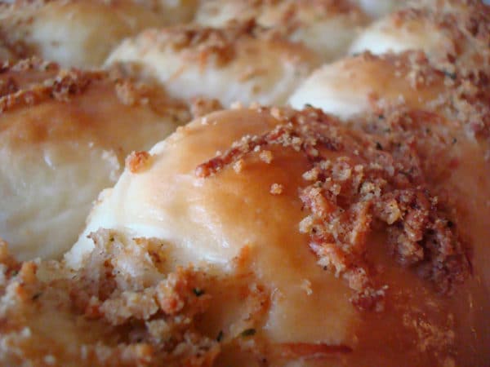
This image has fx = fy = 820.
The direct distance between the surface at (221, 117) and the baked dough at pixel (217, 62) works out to 5 cm.
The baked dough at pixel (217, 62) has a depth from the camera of 21 cm.
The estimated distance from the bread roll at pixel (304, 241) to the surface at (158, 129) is 6 cm.
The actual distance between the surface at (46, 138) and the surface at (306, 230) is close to 6 cm.
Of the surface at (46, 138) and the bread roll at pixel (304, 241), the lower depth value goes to the bread roll at pixel (304, 241).
